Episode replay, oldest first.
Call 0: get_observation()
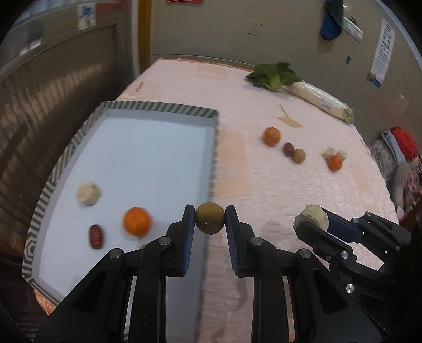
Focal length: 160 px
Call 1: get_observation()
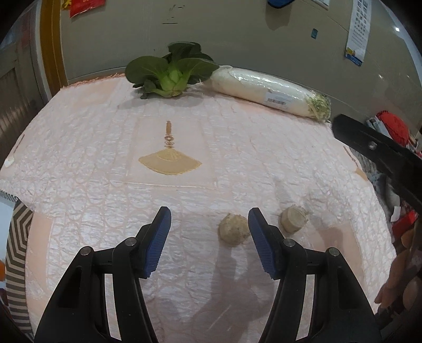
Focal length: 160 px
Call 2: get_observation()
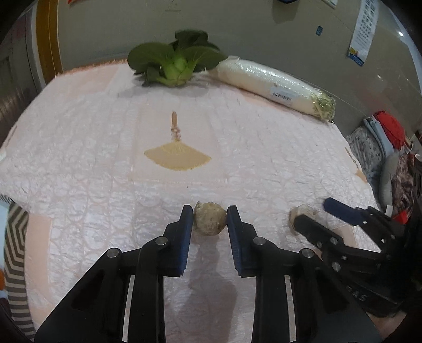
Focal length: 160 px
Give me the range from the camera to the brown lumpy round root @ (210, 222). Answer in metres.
0.125 m

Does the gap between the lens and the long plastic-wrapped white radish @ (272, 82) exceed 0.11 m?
Yes

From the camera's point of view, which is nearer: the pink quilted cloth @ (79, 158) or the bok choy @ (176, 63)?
The pink quilted cloth

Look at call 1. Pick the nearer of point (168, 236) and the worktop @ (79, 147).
Point (168, 236)

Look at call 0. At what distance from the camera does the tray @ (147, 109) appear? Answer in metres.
0.260 m

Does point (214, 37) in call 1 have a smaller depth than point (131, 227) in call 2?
No

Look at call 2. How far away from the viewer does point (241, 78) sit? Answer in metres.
0.273 m

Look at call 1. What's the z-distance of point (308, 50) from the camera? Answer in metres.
0.440 m

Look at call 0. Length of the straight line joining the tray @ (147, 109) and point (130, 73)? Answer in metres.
0.504 m

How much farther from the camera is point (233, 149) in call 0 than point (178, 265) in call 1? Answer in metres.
0.139 m

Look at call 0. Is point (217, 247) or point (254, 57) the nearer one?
Point (217, 247)

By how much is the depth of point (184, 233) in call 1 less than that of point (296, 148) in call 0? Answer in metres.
0.152 m

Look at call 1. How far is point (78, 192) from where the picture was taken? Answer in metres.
0.146 m

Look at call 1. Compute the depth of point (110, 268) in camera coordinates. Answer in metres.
0.061 m

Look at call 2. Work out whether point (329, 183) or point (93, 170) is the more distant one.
Point (329, 183)

